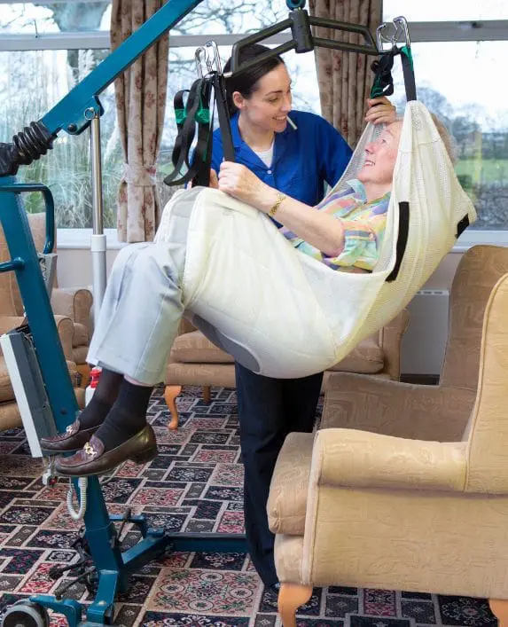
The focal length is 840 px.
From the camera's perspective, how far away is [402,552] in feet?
6.34

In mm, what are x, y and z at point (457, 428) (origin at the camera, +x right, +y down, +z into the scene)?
(588, 334, 2445)

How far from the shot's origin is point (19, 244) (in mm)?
2117

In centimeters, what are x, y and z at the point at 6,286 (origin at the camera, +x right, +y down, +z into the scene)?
(-121, -13, 414)

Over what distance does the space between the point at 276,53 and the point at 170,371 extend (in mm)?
2447

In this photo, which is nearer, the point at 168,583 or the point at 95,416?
the point at 95,416

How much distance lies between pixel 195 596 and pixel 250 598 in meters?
0.16

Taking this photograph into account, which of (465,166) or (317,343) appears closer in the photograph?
(317,343)

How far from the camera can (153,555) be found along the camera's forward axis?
262 centimetres

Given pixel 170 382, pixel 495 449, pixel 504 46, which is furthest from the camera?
pixel 504 46

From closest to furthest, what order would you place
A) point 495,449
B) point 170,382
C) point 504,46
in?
1. point 495,449
2. point 170,382
3. point 504,46

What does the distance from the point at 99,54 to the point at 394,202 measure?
12.9 ft

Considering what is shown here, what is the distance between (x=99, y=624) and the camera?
2186 millimetres

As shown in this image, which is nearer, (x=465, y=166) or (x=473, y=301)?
(x=473, y=301)

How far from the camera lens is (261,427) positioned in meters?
2.43

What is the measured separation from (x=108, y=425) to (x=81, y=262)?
11.1 feet

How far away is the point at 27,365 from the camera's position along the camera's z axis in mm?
2162

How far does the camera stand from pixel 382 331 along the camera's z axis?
396cm

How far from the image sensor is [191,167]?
2033 millimetres

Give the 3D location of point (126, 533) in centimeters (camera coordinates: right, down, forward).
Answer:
(-44, 76, 293)

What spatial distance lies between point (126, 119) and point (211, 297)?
3459 millimetres

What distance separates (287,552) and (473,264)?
1034 mm

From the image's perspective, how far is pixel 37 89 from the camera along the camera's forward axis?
17.8 feet
